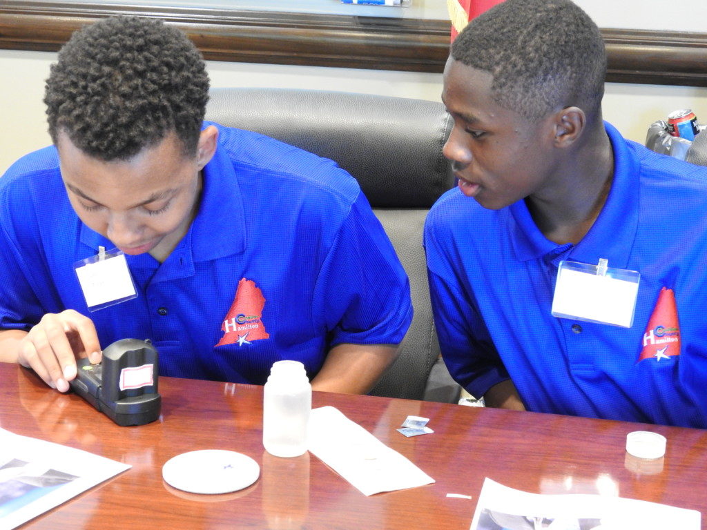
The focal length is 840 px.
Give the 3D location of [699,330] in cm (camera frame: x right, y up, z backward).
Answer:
(48, -9, -117)

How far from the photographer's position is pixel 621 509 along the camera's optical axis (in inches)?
33.6

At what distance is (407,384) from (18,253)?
73 centimetres

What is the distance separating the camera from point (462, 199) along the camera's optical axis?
132cm

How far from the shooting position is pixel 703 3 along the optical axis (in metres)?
2.38

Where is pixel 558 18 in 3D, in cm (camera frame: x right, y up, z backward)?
(27, 32, -108)

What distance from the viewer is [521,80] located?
1.07 metres

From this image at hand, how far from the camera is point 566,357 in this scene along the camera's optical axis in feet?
4.01

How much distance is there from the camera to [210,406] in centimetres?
107

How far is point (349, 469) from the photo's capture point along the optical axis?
0.92m

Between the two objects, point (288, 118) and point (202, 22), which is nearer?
point (288, 118)

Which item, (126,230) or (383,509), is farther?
(126,230)

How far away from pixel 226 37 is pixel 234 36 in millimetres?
26

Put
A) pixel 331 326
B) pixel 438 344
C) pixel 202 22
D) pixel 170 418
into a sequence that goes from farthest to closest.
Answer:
pixel 202 22, pixel 438 344, pixel 331 326, pixel 170 418

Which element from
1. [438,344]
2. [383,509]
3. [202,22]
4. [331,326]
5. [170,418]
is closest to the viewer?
[383,509]

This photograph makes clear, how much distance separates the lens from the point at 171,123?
103cm

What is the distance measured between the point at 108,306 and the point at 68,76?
15.6 inches

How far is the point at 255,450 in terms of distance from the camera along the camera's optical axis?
958 millimetres

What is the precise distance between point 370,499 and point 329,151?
857mm

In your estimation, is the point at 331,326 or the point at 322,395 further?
the point at 331,326

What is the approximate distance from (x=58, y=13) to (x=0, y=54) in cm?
25

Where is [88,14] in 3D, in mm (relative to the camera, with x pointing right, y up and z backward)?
(-805, 759, -2537)

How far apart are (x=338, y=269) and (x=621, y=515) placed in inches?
23.3
